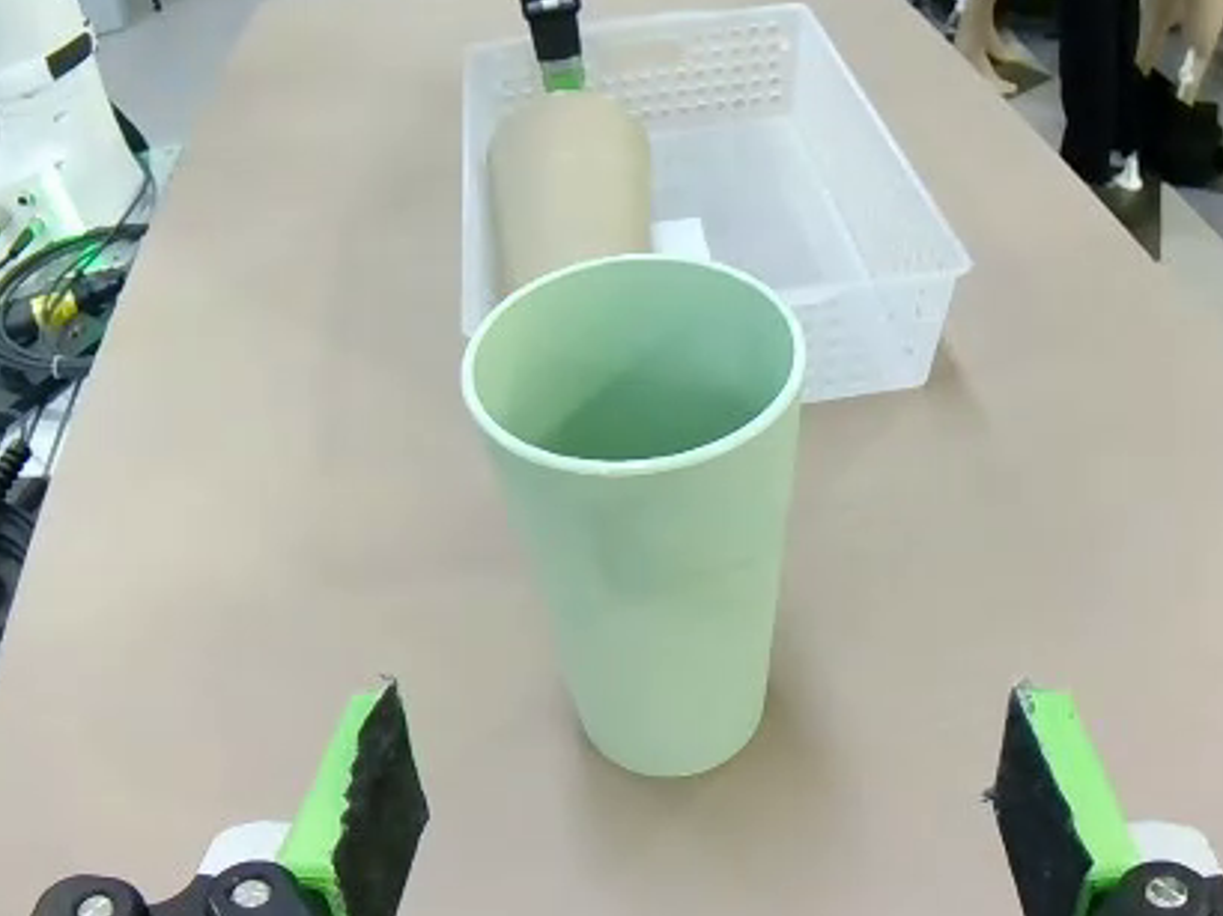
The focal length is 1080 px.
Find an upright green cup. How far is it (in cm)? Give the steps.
Position in the image: (639, 511)
Edge pixels: (514, 516), (786, 516)
Apparent span = 786 − 514 = 272 px
Physical span ≈ 6.9 cm
Depth = focal length × physical span ÷ apparent span = 1080 × 6.9 ÷ 272 = 27.4 cm
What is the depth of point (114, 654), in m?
0.394
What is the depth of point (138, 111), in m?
2.936
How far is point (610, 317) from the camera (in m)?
0.303
